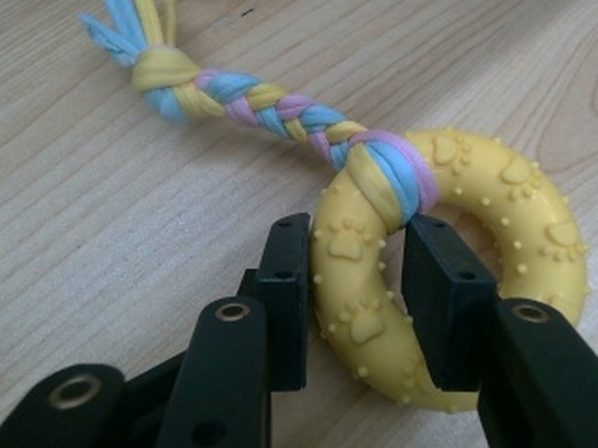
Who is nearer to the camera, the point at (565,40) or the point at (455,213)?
The point at (455,213)
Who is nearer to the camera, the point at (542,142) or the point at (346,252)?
The point at (346,252)
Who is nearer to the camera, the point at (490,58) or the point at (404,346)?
The point at (404,346)
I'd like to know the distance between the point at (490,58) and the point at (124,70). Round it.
12 centimeters
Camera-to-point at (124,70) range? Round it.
14 centimeters
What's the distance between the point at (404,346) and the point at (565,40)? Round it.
13 centimeters
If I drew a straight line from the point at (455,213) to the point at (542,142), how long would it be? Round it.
5 centimeters
